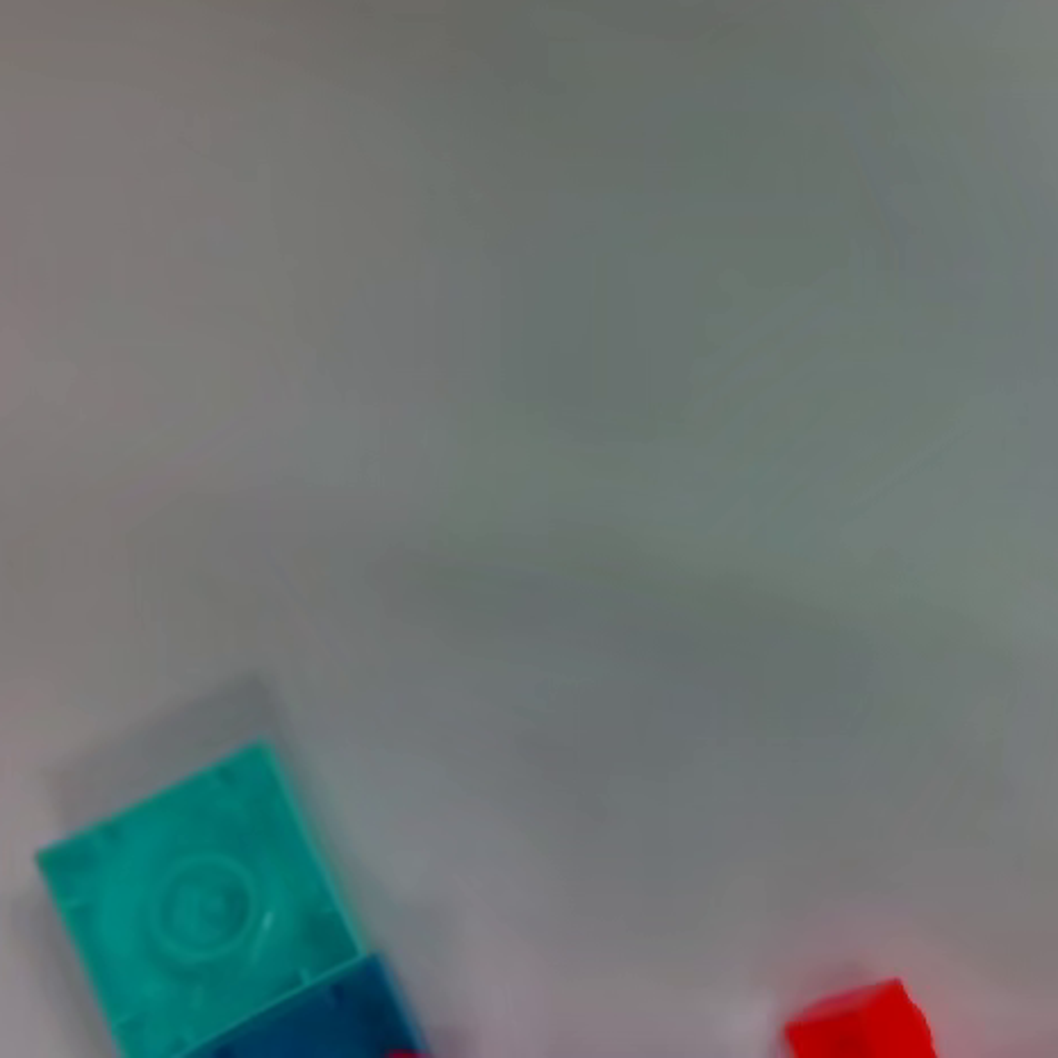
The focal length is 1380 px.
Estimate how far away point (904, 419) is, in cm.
21.5
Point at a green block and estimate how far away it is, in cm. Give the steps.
Location: (201, 908)
Edges: (146, 799), (254, 1015)
Apparent span = √((254 − 146)² + (1015 − 799)²) = 241 px
Real span ≈ 3.1 cm
Depth = focal length × real span ÷ apparent span = 1380 × 3.1 ÷ 241 = 17.8 cm
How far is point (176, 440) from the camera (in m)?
0.20
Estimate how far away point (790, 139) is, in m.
0.23
